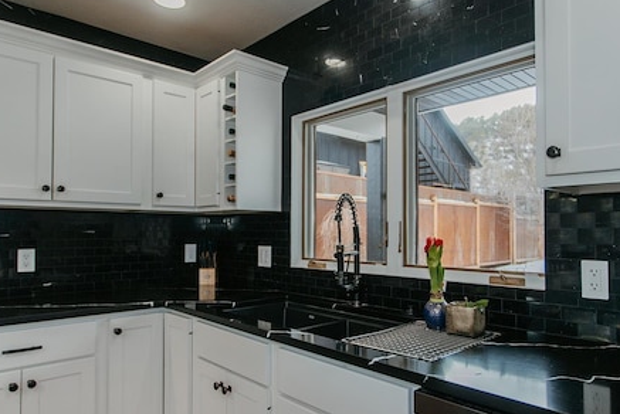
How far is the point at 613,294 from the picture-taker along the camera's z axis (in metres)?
1.38

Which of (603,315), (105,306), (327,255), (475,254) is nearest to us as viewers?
(603,315)

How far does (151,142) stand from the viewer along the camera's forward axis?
2.67 m

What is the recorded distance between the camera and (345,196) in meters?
2.16

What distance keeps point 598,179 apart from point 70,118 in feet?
7.86

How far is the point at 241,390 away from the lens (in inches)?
69.4

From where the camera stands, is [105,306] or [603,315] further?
[105,306]

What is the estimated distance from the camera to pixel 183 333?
7.08 feet

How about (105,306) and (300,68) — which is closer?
(105,306)

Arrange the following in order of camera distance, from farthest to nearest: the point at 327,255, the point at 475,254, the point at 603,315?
the point at 327,255 → the point at 475,254 → the point at 603,315

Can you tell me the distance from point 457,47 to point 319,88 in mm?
864

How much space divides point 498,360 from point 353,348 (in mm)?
421

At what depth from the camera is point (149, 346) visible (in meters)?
2.23

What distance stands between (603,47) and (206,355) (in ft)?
6.08

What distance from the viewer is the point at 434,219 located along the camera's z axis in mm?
1956

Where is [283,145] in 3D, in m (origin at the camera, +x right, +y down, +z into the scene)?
(-0.16, -0.37, 2.73)

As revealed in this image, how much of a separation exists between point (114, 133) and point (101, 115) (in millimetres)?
113

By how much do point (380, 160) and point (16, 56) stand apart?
6.09 feet

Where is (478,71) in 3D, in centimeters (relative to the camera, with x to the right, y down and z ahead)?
(68, -54, 180)

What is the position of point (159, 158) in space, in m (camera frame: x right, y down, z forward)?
(-0.90, -0.29, 2.71)

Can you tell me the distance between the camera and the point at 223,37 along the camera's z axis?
2942 mm

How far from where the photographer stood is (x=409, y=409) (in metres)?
1.14

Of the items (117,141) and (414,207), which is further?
(117,141)
